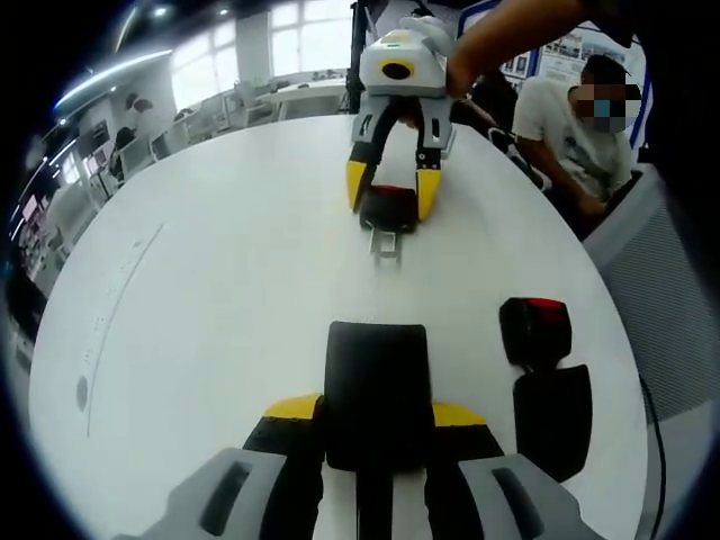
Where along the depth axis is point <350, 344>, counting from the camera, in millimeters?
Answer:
110 millimeters
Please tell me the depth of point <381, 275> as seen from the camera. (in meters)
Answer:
0.178 meters
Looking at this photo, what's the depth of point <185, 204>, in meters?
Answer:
0.255 meters
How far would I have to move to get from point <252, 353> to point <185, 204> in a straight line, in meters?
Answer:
0.282 meters
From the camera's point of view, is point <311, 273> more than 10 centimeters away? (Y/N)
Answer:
Y
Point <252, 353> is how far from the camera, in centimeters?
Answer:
13.8 centimeters
